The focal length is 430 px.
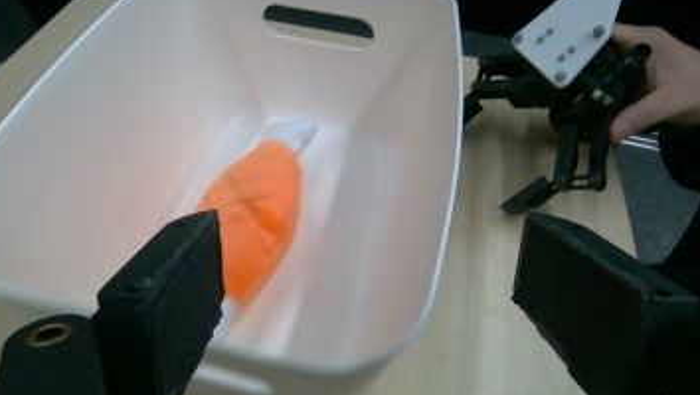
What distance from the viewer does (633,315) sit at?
0.223ft

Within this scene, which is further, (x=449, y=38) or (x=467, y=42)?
(x=467, y=42)

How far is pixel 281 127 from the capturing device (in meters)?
0.38

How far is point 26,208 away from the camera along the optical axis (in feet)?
0.63

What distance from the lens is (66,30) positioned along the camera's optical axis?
1.480 ft

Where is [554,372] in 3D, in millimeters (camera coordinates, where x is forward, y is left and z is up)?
(285, -136, -116)

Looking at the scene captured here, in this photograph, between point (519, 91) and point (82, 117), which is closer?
point (82, 117)

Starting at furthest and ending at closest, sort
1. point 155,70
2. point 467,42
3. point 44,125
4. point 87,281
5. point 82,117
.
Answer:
point 467,42
point 155,70
point 87,281
point 82,117
point 44,125

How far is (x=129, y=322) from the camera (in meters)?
0.06

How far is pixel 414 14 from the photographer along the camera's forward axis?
292 millimetres

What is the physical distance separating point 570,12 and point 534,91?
0.07 metres

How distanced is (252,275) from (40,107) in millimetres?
137

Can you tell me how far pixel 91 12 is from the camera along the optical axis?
1.554 ft

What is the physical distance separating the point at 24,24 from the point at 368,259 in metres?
1.84

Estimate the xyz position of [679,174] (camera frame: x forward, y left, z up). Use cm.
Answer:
(40.9, -30.5, 2.1)

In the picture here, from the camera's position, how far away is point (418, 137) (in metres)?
0.32

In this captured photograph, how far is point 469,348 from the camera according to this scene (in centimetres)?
29.0

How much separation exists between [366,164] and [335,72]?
0.08m

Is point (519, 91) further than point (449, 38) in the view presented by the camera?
Yes

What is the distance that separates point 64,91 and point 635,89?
384 millimetres

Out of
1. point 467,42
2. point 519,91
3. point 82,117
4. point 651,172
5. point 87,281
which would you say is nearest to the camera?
point 82,117

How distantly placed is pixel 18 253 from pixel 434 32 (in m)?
0.26

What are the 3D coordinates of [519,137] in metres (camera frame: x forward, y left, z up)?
(0.414, -0.159, 0.057)
